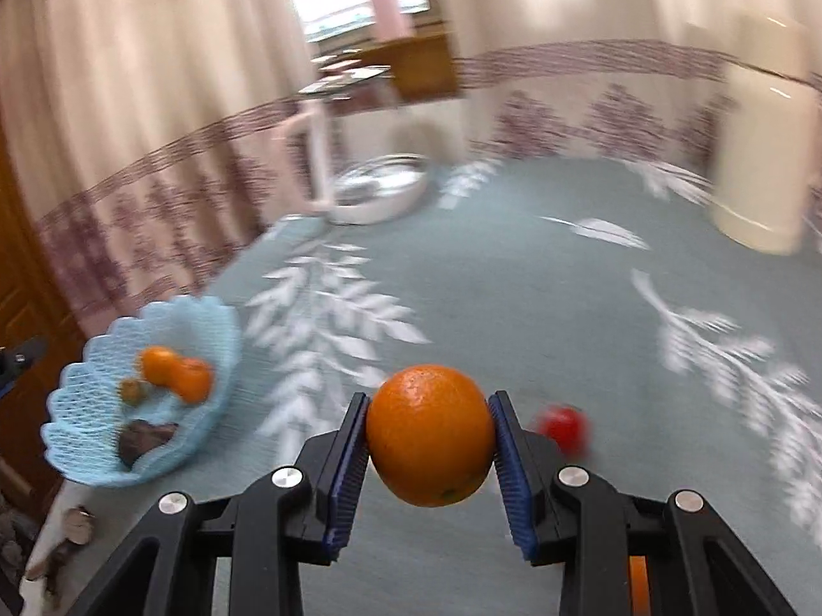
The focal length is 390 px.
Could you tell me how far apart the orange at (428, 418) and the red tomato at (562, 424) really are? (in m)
0.131 metres
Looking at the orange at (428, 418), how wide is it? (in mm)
33 millimetres
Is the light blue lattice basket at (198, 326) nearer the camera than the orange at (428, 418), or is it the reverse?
The orange
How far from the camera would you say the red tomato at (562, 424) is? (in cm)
19.7 centimetres
